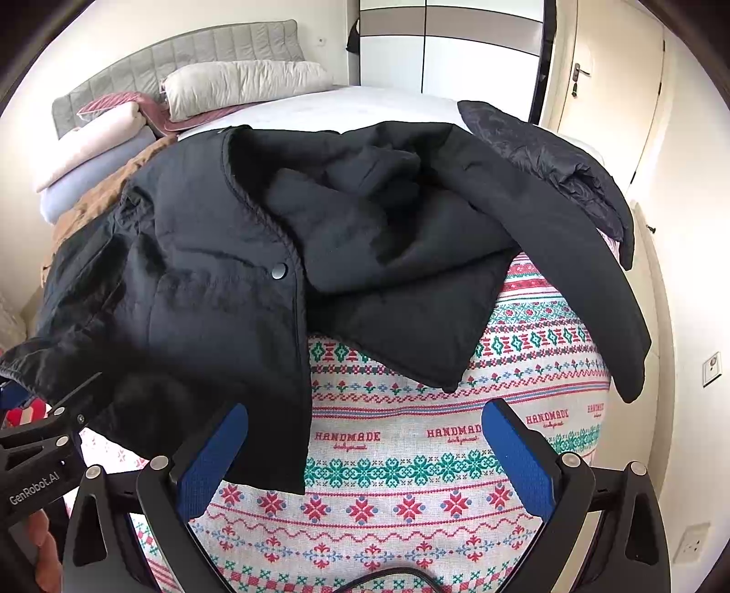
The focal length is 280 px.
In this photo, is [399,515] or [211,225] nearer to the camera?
[399,515]

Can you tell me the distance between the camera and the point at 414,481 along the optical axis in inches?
6.02

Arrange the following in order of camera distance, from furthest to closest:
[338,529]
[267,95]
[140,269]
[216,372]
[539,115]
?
[539,115] → [267,95] → [140,269] → [216,372] → [338,529]

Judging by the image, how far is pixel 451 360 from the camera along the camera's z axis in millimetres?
202

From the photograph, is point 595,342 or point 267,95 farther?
point 267,95

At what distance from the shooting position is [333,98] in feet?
3.356

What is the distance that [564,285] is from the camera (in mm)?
230

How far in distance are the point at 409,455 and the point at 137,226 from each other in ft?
1.415

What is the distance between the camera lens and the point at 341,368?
20.5cm

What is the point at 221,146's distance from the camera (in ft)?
0.633

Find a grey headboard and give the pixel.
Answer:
(183, 59)

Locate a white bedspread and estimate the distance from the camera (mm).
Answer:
(411, 493), 149 mm

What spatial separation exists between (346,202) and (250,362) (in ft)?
0.465

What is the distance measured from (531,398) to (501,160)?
31.1 cm

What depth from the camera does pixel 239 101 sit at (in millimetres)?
986

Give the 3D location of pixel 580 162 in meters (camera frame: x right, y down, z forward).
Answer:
(0.326, -0.242, 0.292)

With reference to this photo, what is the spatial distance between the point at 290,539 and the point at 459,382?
162 mm

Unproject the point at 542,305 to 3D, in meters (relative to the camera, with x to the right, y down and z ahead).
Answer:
(0.167, -0.013, 0.234)

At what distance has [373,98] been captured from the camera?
991mm
